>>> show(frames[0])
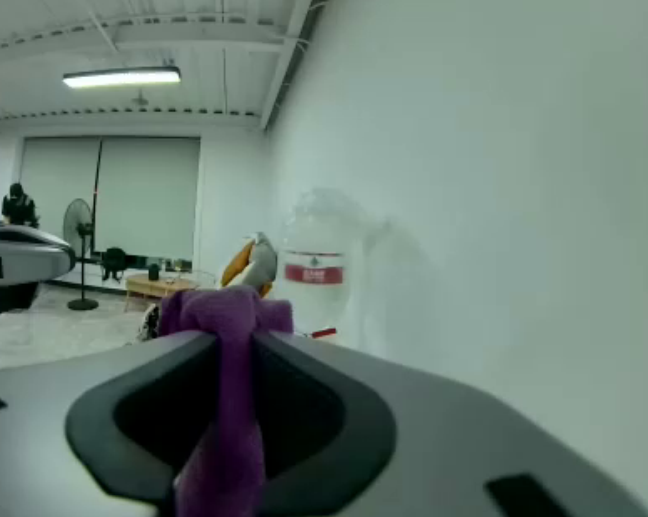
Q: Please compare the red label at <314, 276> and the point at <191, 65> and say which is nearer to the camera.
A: the red label at <314, 276>
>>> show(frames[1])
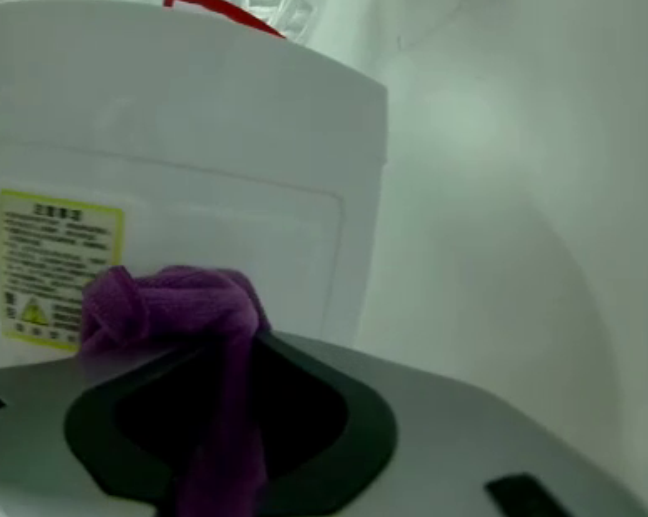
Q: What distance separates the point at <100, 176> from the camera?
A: 0.07 m
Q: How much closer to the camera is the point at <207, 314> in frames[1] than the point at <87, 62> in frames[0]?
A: 1.29 m
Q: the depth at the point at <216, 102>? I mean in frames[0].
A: 2.95 m
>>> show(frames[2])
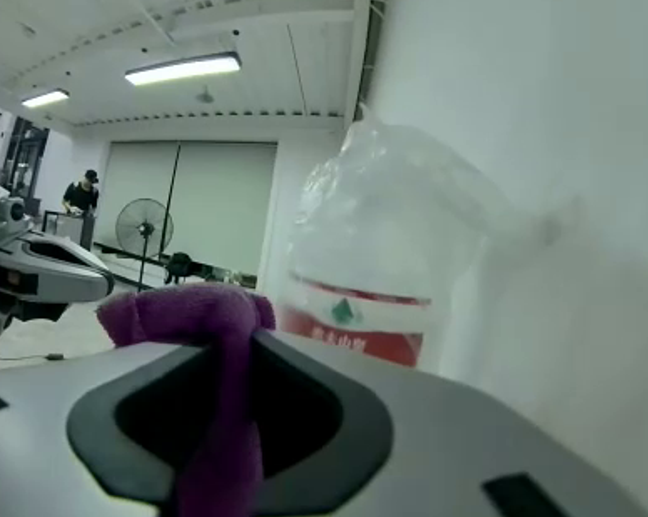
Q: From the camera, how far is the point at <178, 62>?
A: 1.51 m
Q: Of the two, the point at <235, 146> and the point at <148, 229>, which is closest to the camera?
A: the point at <148, 229>
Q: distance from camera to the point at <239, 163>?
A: 3.55 m
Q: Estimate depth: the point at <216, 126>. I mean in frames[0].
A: 3.36 m
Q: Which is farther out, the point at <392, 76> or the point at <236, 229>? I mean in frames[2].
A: the point at <236, 229>
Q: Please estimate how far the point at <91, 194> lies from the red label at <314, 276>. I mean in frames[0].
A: 4.35 m
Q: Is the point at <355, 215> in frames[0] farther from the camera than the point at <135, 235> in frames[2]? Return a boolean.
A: false
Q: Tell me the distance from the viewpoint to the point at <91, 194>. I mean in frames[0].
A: 2.86 m
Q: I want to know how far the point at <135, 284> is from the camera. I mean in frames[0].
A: 2.55 m
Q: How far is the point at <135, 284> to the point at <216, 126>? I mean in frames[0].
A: 2.73 m
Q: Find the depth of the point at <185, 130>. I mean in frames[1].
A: 0.08 m
